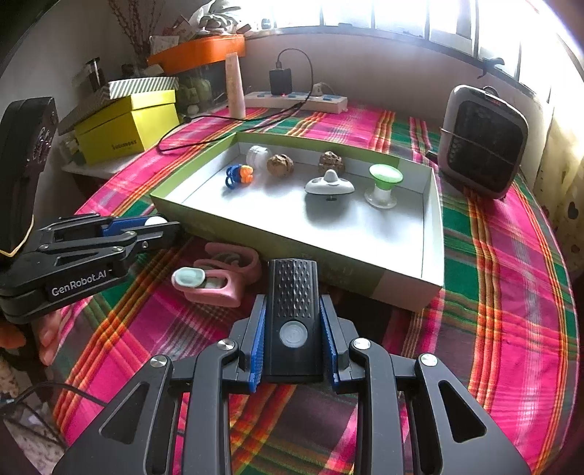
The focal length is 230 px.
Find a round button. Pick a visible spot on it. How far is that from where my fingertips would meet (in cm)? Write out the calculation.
Where the fingertips would meet: at (291, 307), depth: about 12.9 cm
Round button: at (293, 334), depth: about 9.7 cm
Ahead = object depth - fingertip depth = 9.7 - 12.9 = -3.2 cm
Right of the fingertips: about 0.1 cm
Down from the fingertips: about 0.4 cm
Total distance = sqrt(ahead^2 + right^2 + down^2) = sqrt((-3.2)^2 + 0.1^2 + 0.4^2) = 3.2 cm
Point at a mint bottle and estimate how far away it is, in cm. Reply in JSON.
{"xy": [215, 283], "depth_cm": 13.9}
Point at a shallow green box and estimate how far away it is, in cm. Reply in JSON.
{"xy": [432, 234], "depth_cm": 14.9}
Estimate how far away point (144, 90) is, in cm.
30.9
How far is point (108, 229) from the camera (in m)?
0.13
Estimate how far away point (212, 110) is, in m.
0.49
